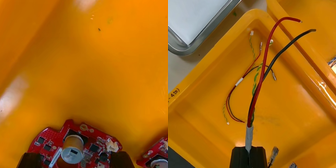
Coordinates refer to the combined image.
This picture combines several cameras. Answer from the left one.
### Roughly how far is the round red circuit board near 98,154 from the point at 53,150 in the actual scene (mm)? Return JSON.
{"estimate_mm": 39}

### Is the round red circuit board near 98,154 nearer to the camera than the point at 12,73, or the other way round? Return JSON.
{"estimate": "point at 12,73"}

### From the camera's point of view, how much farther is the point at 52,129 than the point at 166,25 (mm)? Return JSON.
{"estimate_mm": 24}

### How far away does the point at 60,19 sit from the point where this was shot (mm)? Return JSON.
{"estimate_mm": 98}

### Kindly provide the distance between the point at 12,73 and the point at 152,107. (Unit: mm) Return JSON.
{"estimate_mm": 113}

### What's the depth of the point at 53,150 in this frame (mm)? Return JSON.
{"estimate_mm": 134}

